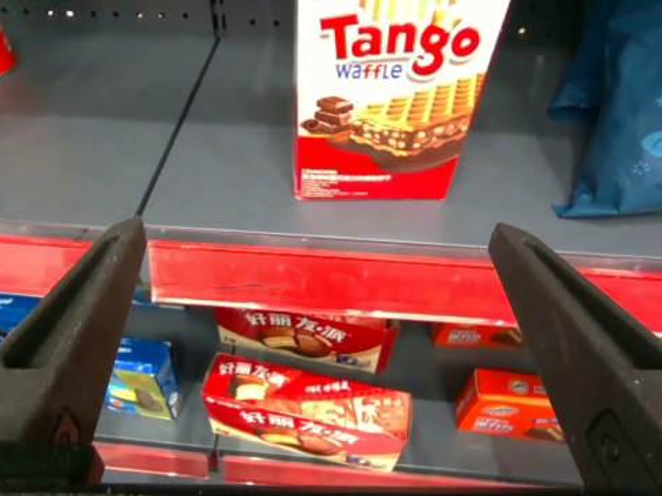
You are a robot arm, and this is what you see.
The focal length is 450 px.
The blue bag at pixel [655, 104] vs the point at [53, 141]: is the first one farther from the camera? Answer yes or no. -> no
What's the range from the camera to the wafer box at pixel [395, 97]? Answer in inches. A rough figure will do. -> 10 inches
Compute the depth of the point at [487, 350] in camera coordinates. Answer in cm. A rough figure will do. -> 70 centimetres
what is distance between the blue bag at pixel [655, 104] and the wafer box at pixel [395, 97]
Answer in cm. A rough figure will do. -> 15 centimetres
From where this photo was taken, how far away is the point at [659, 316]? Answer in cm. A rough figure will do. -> 29 centimetres
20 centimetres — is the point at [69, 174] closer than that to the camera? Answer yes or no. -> no
